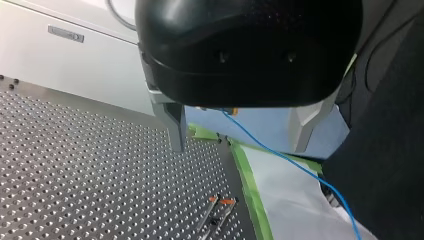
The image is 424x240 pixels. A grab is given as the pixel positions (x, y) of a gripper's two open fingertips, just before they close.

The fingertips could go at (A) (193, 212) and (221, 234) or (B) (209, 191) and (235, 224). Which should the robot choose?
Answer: B

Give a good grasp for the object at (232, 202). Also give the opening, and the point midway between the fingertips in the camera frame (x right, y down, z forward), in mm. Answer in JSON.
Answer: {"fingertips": [[205, 199], [232, 218]], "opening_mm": 64, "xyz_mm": [7, 155, 593]}

